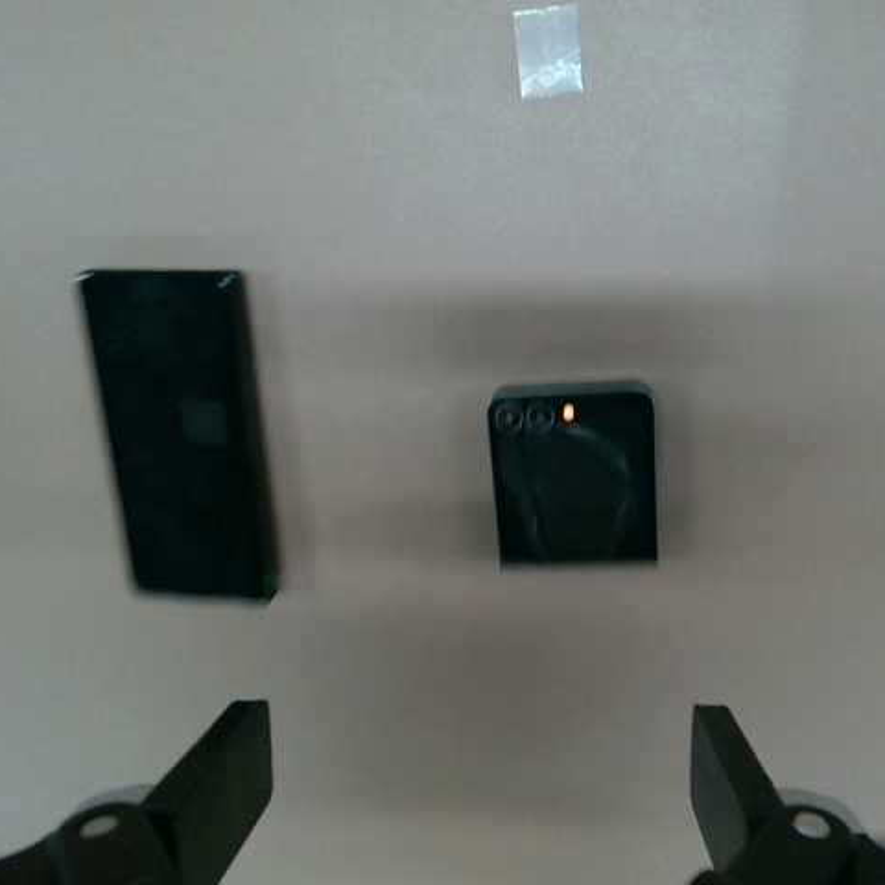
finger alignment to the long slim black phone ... left 14.7cm / up 5.6cm
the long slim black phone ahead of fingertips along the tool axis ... 16.4cm
